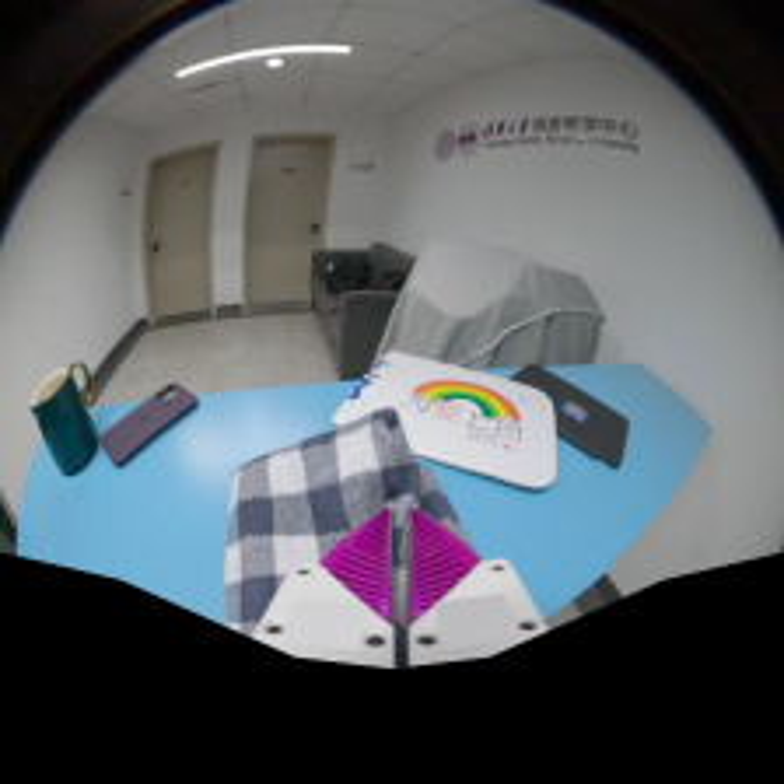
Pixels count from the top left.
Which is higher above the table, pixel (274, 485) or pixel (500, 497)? pixel (274, 485)
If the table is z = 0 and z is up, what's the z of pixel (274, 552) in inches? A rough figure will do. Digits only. 1
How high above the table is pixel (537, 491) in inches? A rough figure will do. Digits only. 0
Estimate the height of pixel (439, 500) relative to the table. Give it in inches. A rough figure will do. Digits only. 1
